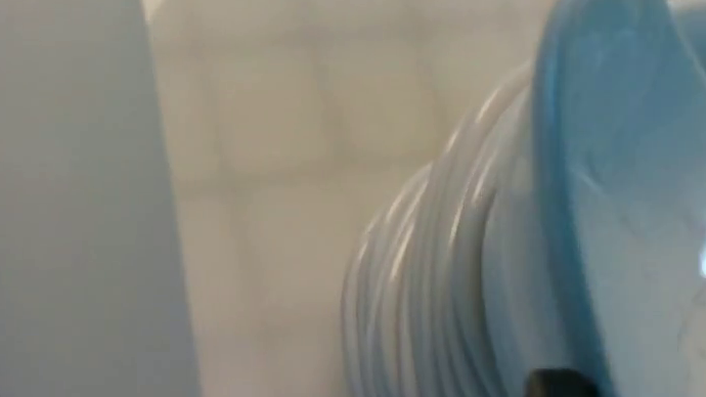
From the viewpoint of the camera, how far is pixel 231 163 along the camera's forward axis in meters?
0.290

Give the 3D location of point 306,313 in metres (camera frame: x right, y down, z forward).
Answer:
(-0.014, 0.035, 0.282)

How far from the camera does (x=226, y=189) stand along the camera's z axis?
28.6 centimetres

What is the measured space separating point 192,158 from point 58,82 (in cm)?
4.5

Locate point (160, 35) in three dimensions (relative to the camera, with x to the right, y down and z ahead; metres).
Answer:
(-0.061, -0.052, 0.295)

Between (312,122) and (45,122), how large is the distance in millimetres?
82

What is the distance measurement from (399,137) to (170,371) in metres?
0.107

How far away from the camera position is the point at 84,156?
27.6cm

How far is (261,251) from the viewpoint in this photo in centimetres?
28.5

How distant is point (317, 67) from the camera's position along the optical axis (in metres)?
0.308

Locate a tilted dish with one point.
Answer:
[698,241]

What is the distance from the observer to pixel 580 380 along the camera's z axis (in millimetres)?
105

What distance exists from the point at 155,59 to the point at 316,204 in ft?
0.222

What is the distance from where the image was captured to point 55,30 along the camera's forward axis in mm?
284

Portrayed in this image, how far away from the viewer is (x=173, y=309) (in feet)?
0.891

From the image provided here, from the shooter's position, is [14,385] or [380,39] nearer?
[14,385]
